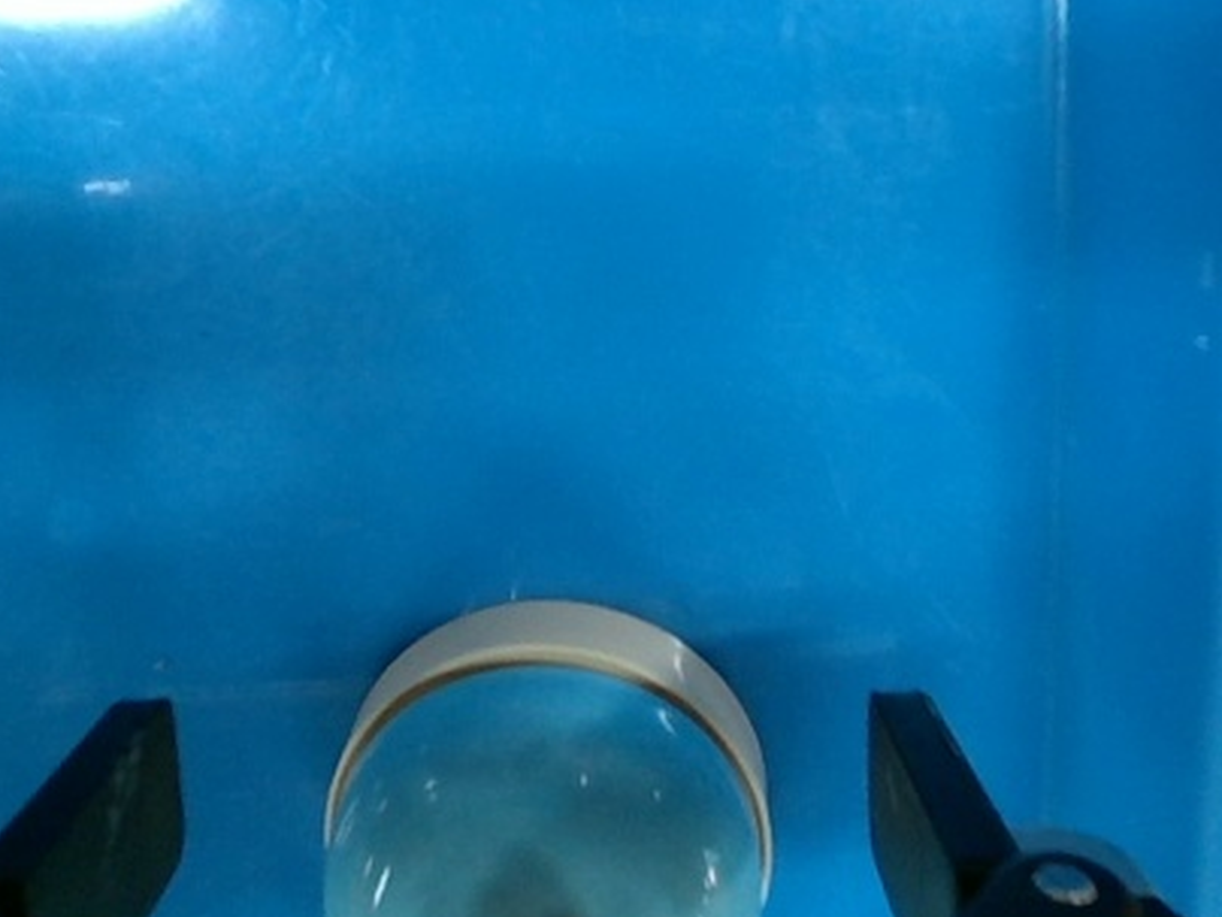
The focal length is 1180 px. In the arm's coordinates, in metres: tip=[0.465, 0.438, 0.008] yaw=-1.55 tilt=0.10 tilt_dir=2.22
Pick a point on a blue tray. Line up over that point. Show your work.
Blue tray: at (346, 104)
Where the gripper would land: (522, 715)
Gap right in the image ~ -0.023 m
Gap up in the image ~ 0.085 m
Image right, in the arm's axes = (cos(yaw), sin(yaw)) = (cos(-1.55), sin(-1.55)) = (0.021, -1.000)
Image up, in the arm's axes = (-sin(yaw), cos(yaw)) = (1.000, 0.021)
Move = gap right * image right + gap up * image up = -0.023 * (0.021, -1.000) + 0.085 * (1.000, 0.021) = (0.085, 0.025) m
New position = tip + move = (0.465, 0.438) + (0.085, 0.025) = (0.550, 0.463) m
Distance to move = sqrt(0.085**2 + 0.025**2) = 0.089 m
Lined up already (within 0.02 m)? 0.089 >= 0.02, so no
